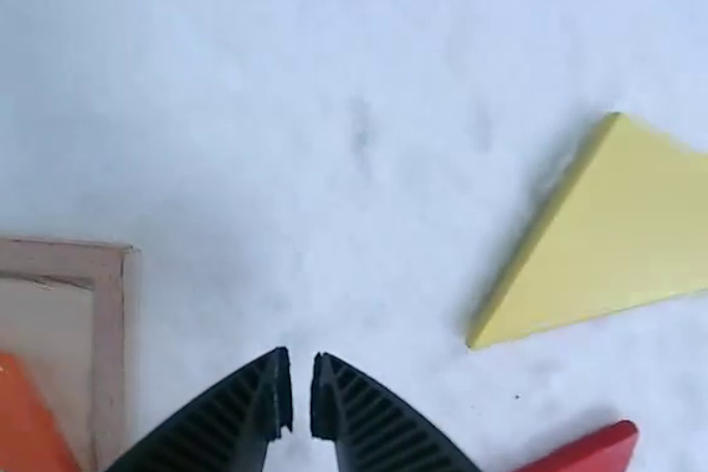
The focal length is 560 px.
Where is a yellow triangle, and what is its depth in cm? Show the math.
Pixel: (619, 239)
Edges: (539, 219), (664, 298)
Size in pixels = √((664 - 539)² + (298 - 219)²) = 148 px
Real size ≈ 3.8 cm
Distance from the camera = focal length · real size / size in pixels = 560 · 3.8 / 148 = 14.4 cm
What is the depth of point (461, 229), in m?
0.155
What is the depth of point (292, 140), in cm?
15.5
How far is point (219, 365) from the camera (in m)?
0.172
